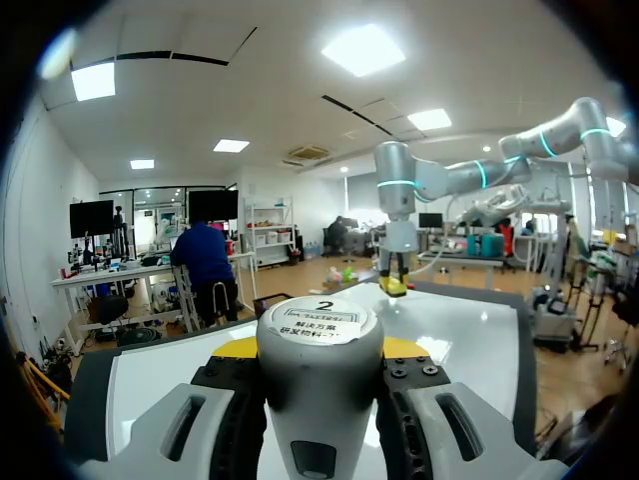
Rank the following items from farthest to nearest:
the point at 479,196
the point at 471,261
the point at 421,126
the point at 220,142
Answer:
the point at 479,196
the point at 220,142
the point at 421,126
the point at 471,261

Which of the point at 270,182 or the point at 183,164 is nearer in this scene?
the point at 183,164

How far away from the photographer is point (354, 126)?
3078 millimetres

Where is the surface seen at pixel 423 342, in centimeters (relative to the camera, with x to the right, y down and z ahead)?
(20.8, 19.9, 37.8)

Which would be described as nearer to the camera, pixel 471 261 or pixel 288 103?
pixel 471 261

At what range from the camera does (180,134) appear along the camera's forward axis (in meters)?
2.503

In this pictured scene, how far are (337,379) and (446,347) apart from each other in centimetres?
40.2

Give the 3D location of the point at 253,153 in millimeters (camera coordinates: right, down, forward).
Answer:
(-1531, -2018, 4032)

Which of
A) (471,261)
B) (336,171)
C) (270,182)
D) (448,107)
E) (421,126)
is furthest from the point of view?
(336,171)

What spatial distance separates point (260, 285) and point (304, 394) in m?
3.731

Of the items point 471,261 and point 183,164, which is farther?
point 183,164

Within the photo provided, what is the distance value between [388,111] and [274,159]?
9.870 feet

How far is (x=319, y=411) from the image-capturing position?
0.210 feet

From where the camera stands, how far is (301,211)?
5.660 meters

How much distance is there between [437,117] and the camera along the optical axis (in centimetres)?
242.6

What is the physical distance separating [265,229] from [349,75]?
13.047ft

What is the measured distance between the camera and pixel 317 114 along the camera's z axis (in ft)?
8.688

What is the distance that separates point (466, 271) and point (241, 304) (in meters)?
3.923

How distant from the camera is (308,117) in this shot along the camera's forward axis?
2.732 meters

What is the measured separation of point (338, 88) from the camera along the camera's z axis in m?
1.988

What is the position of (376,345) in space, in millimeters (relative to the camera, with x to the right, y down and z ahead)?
(20, 37, 72)

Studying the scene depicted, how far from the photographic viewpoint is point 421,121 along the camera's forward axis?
2.642 metres

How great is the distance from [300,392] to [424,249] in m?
5.345
